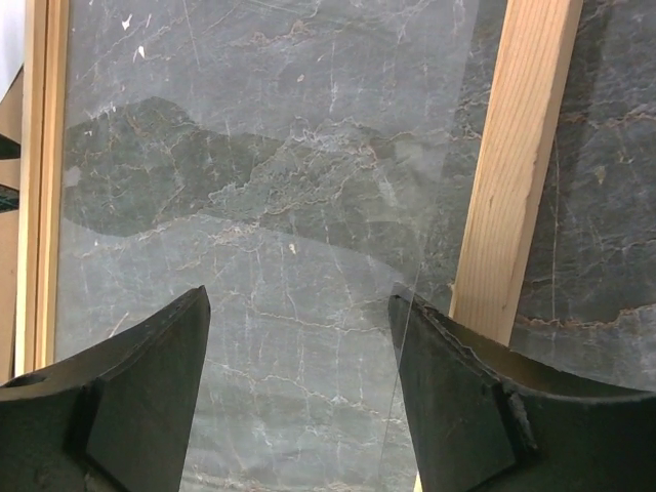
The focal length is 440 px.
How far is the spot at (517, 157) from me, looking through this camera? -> 129 mm
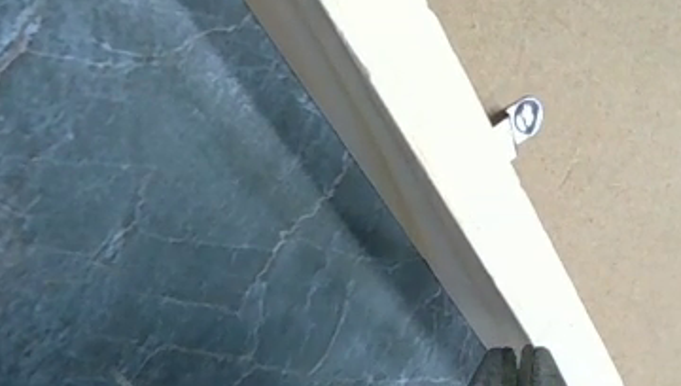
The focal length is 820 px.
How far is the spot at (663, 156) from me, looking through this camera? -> 181 mm
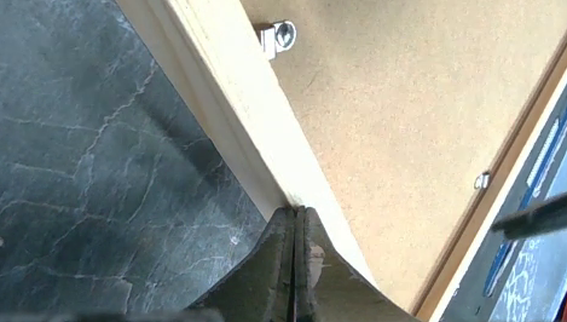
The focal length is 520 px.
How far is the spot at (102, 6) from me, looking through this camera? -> 107 mm
